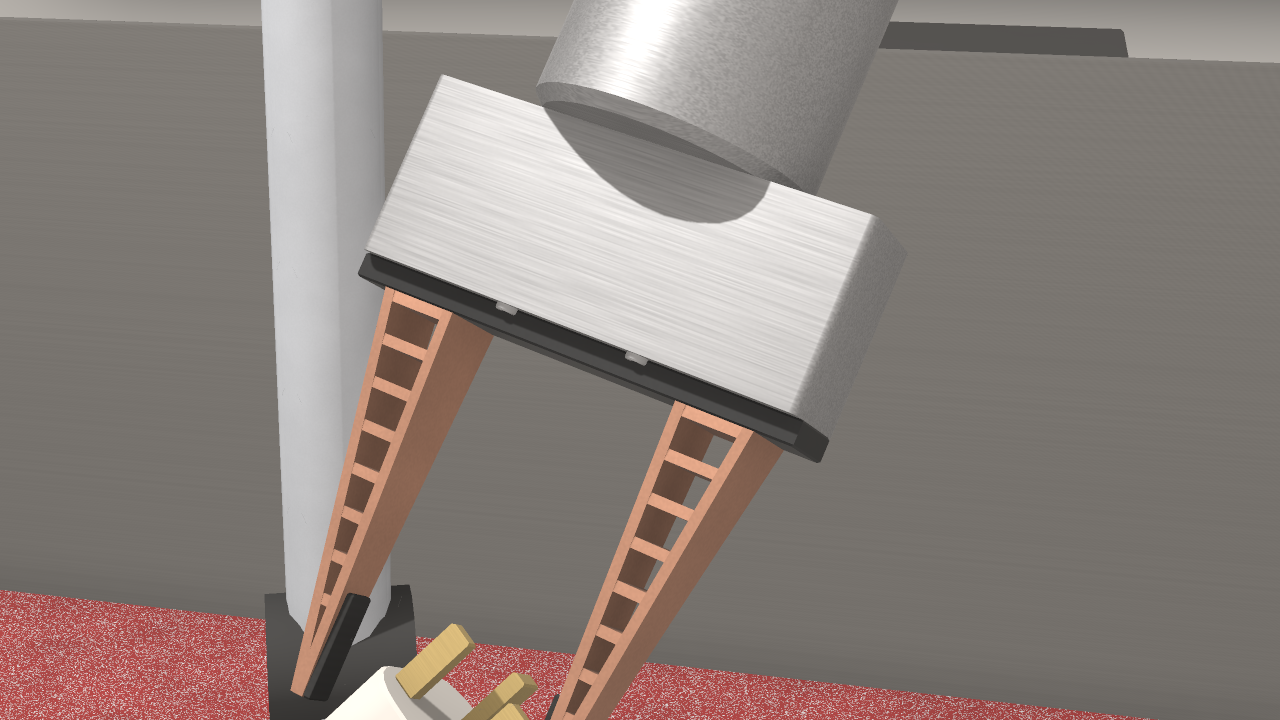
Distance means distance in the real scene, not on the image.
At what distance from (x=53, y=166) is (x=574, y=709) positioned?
1.052 m

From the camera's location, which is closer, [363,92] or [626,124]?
[626,124]

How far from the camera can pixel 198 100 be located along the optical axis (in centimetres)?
129.3

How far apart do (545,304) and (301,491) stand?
462 millimetres

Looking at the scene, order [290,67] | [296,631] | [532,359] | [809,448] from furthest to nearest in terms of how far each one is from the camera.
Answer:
[532,359]
[296,631]
[290,67]
[809,448]

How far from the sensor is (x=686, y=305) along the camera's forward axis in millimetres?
387

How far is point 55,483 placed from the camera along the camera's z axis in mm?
1403

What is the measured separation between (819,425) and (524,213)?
8.1cm

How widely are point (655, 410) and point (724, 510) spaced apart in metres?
0.887

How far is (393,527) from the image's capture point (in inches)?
16.54

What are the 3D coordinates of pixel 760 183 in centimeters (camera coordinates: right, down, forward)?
(2.5, -3.7, 38.7)

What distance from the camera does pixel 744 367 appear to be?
37.9 cm

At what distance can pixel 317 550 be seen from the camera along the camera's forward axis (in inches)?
33.30

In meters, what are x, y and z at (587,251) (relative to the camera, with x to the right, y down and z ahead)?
(-0.011, -0.024, 0.399)

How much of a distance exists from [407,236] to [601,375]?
5.5 cm

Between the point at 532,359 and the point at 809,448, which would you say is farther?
the point at 532,359

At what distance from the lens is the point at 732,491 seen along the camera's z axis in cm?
38.6

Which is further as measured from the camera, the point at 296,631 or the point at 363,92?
the point at 296,631

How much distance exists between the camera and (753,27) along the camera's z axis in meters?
0.382

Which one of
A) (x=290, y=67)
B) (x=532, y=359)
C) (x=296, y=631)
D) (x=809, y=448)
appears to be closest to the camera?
(x=809, y=448)

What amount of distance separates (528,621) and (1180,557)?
18.14 inches

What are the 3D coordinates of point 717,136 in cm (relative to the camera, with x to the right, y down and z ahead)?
(1.6, -4.6, 38.0)

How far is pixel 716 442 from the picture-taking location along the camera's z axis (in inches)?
50.00
